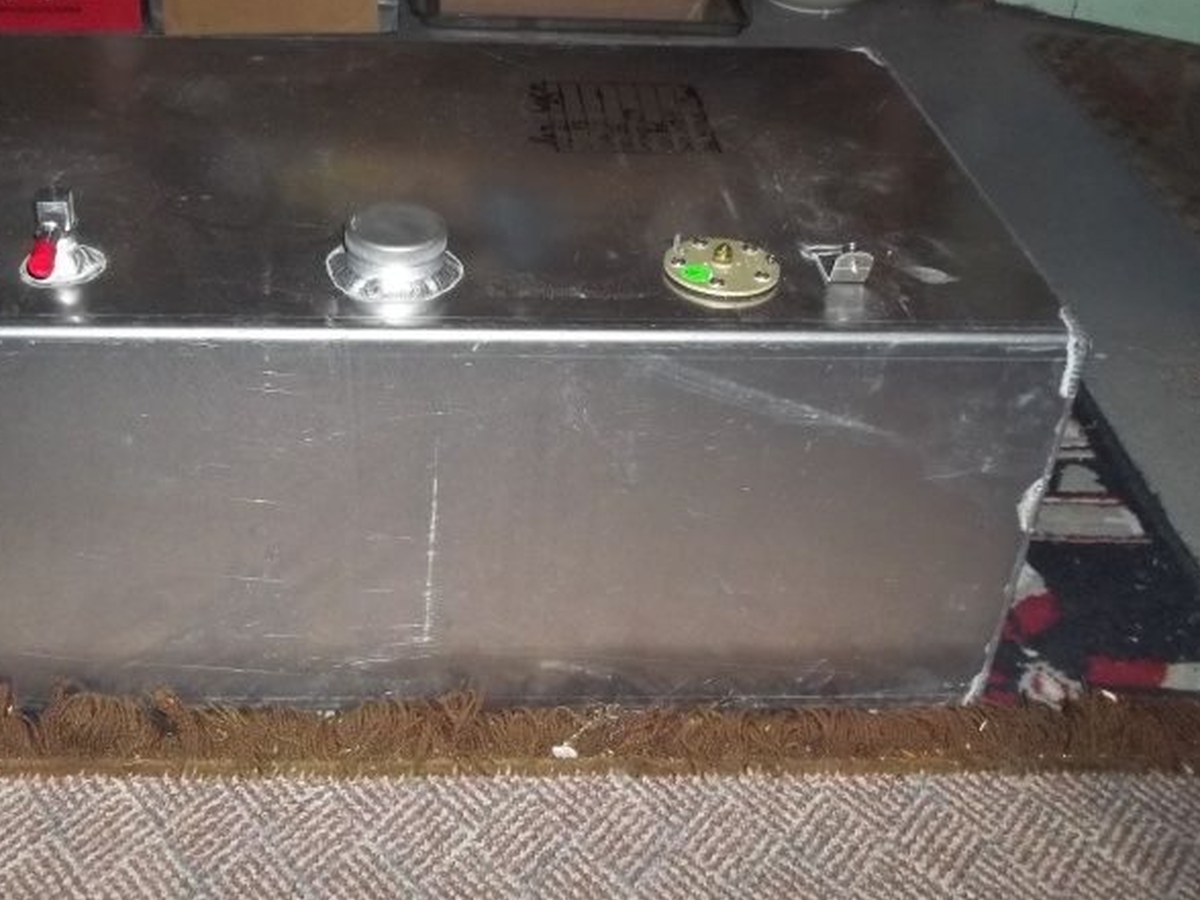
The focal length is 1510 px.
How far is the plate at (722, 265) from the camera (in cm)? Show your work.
Edge pixels: (663, 266), (780, 274)
Physical size ≈ 7.2 cm
Apparent size = √((780 − 663)² + (274 − 266)²) = 117 px
Distance from the camera = focal length × physical size ÷ apparent size = 1510 × 7.2 ÷ 117 = 92.9 cm
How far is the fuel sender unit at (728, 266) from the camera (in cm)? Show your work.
Edge pixels: (662, 269), (781, 274)
Physical size ≈ 7.2 cm
Apparent size = √((781 − 662)² + (274 − 269)²) = 119 px
Distance from the camera = focal length × physical size ÷ apparent size = 1510 × 7.2 ÷ 119 = 91.4 cm
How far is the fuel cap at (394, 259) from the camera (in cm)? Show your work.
Edge pixels: (325, 268), (463, 268)
Physical size ≈ 8.4 cm
Apparent size = 463 − 325 = 138 px
Distance from the camera = focal length × physical size ÷ apparent size = 1510 × 8.4 ÷ 138 = 91.9 cm
